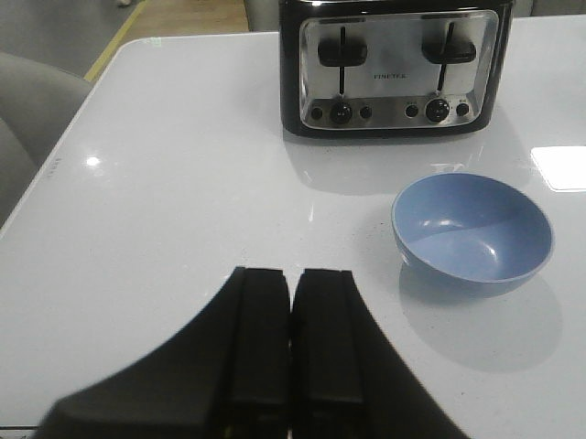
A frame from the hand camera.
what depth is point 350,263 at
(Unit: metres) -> 0.442 metres
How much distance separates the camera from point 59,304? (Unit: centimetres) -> 42.8 centimetres
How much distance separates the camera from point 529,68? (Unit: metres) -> 0.700 metres
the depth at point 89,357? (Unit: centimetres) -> 38.6 centimetres
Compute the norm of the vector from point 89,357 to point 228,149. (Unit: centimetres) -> 30.1 centimetres
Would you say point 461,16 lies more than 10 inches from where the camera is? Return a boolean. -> True
